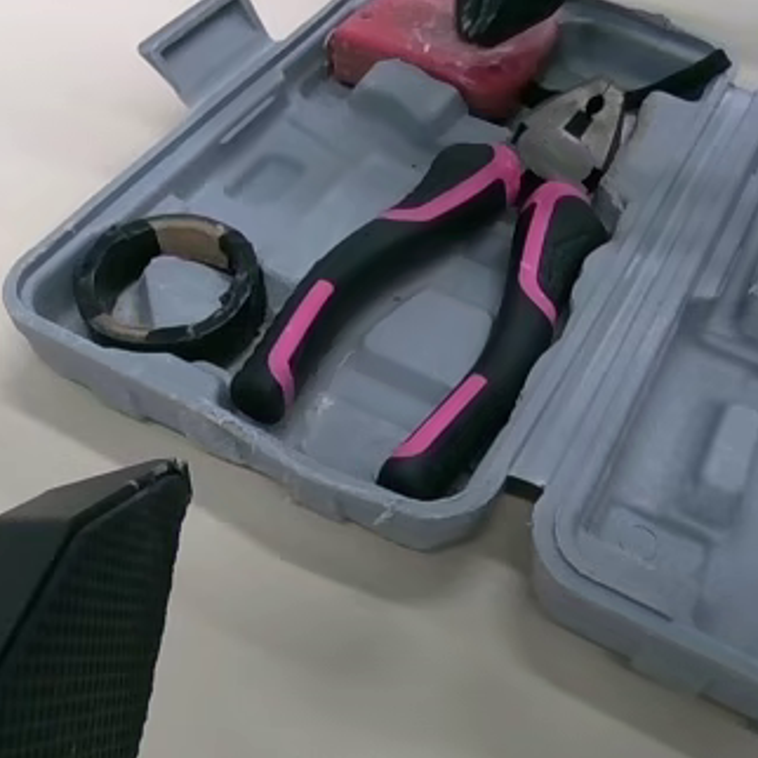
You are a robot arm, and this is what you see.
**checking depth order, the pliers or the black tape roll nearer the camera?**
The black tape roll.

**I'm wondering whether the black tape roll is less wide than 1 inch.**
No.

